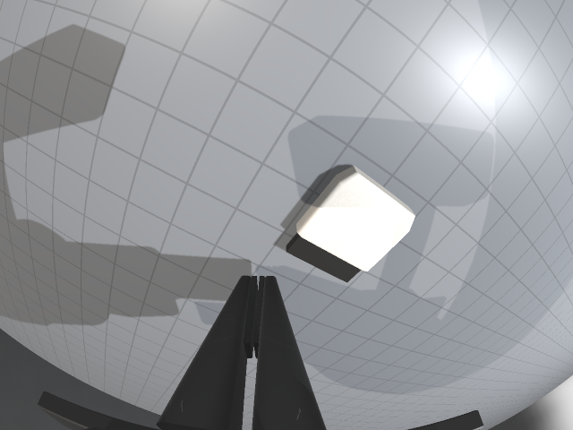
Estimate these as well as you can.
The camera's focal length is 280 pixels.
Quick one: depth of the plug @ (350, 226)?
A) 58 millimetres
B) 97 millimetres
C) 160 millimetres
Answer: B
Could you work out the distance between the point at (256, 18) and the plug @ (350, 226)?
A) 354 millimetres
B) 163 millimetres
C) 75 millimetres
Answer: C
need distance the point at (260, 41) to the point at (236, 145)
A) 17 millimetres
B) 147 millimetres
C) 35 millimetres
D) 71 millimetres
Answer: C
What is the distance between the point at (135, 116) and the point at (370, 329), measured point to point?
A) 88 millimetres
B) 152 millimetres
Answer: B
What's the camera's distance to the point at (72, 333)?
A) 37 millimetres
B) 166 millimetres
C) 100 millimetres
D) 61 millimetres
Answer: B
